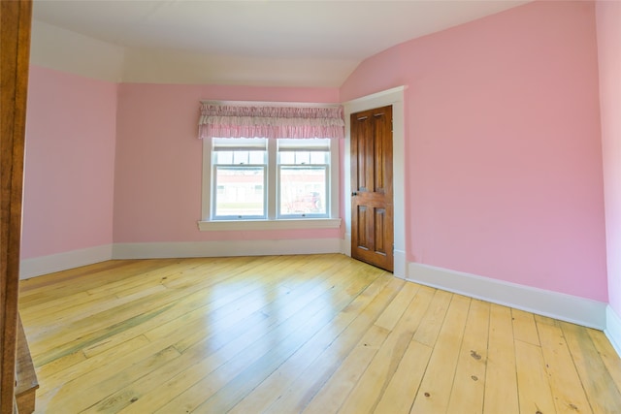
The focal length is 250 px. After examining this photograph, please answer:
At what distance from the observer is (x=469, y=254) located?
2.32 metres

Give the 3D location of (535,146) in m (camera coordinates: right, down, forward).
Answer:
(1.77, -0.48, 2.00)

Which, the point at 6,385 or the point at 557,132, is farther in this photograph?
the point at 557,132

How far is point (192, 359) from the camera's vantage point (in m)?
1.44

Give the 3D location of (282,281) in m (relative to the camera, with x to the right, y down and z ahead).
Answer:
(-0.28, 0.76, 2.59)

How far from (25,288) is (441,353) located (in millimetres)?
3504

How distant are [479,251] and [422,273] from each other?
1.82 ft

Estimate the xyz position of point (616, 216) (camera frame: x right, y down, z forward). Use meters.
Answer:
(1.95, 0.06, 1.61)

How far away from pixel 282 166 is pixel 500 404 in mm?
3053

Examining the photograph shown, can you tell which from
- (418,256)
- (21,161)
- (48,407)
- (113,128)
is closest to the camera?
(21,161)

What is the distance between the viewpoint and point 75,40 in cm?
265

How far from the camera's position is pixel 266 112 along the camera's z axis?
11.1ft

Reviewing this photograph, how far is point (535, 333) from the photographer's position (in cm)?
173

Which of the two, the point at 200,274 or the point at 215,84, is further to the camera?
the point at 215,84

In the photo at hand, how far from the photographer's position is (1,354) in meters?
0.54

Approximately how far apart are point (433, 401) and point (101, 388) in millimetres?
1587

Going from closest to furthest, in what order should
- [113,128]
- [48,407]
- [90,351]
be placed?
[48,407] → [90,351] → [113,128]

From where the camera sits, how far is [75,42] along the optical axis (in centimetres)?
266

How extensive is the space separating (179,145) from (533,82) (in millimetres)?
3722

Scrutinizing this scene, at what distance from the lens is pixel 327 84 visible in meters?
3.46

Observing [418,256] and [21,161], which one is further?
[418,256]

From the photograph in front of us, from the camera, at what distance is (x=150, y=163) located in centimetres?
328

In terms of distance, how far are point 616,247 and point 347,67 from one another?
3.00m
